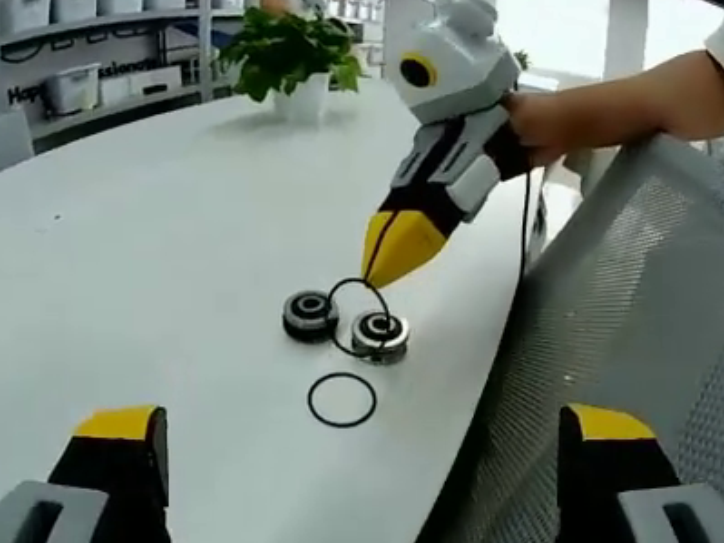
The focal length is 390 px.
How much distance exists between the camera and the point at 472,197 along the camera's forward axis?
20.5 cm

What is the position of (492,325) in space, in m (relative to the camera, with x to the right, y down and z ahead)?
(0.106, 0.046, 0.302)

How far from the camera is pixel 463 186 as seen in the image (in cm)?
20.2

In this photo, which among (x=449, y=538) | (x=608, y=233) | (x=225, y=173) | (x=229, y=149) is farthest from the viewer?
(x=229, y=149)

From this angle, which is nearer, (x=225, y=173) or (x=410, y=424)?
(x=410, y=424)

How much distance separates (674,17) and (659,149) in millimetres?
6071

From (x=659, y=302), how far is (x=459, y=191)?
13.8 centimetres

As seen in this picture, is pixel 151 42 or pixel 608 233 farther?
pixel 151 42

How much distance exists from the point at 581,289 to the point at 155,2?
257.3 cm

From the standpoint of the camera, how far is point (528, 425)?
208mm

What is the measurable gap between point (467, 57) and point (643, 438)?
209 mm

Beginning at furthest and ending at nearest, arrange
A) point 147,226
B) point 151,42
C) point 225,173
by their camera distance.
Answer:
point 151,42
point 225,173
point 147,226

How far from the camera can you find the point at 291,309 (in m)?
0.289

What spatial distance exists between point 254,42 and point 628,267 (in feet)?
2.833

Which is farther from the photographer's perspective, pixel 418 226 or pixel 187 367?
pixel 187 367

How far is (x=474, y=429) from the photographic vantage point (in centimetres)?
23.9

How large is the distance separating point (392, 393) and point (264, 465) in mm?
96

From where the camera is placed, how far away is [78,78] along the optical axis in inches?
62.93

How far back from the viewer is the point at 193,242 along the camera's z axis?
406 millimetres

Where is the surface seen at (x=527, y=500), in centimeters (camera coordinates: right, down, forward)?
(8.2, 12.0, 16.0)

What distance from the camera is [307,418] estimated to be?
0.749 ft

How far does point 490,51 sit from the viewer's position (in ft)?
0.654

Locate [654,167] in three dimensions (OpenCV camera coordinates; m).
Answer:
(0.228, -0.076, 0.229)
